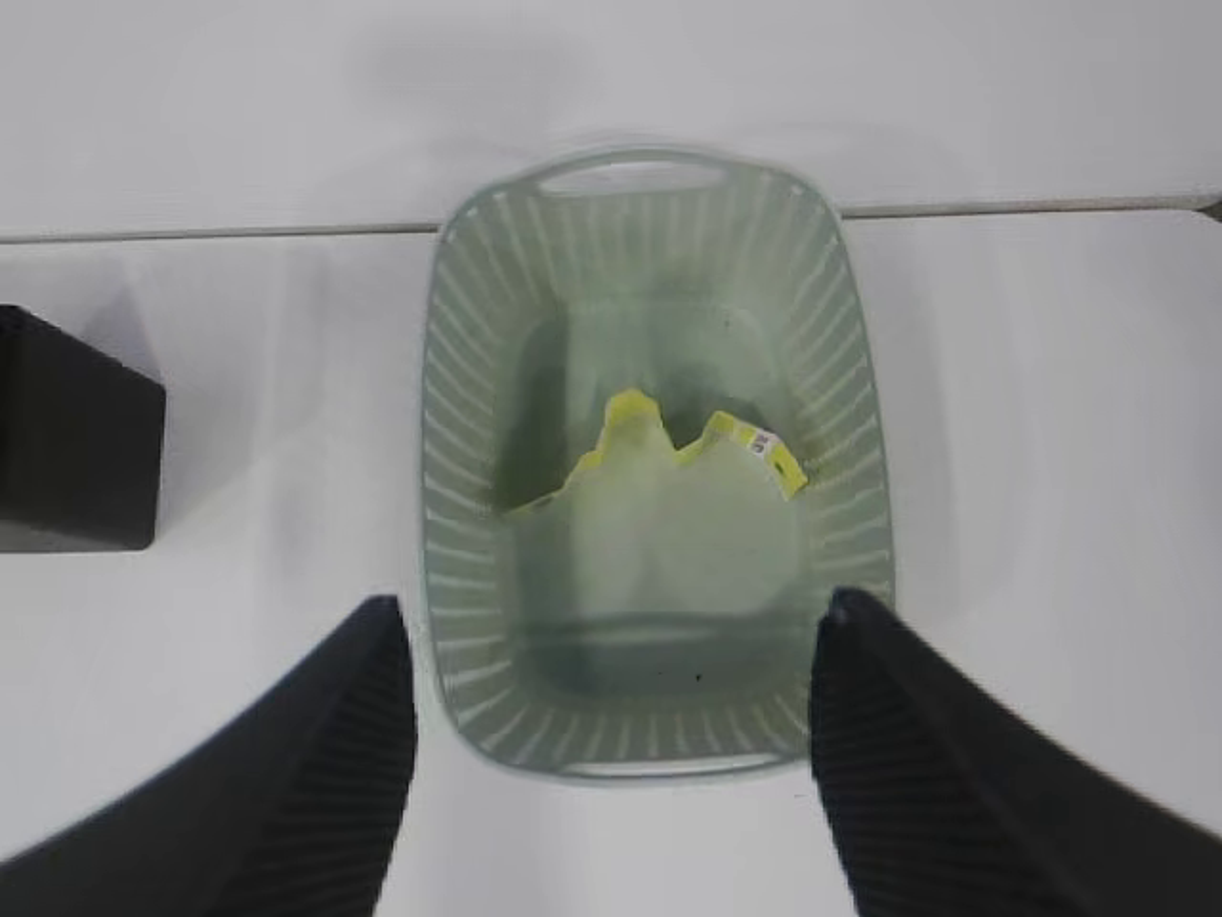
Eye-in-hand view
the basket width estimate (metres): 0.155
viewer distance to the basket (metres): 0.357
